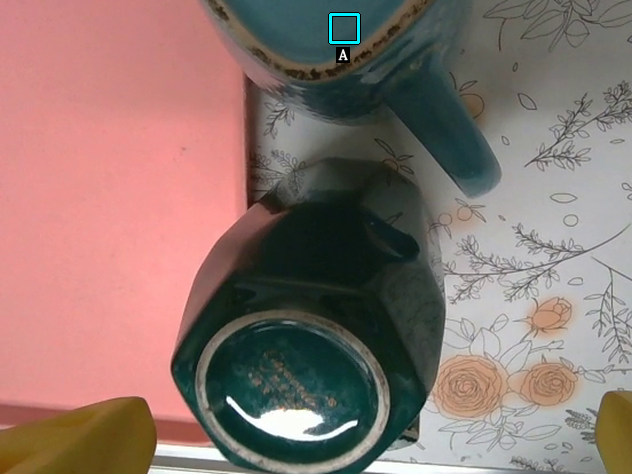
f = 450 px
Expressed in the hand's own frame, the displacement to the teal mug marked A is 1 cm to the left, 7 cm up and 3 cm forward.
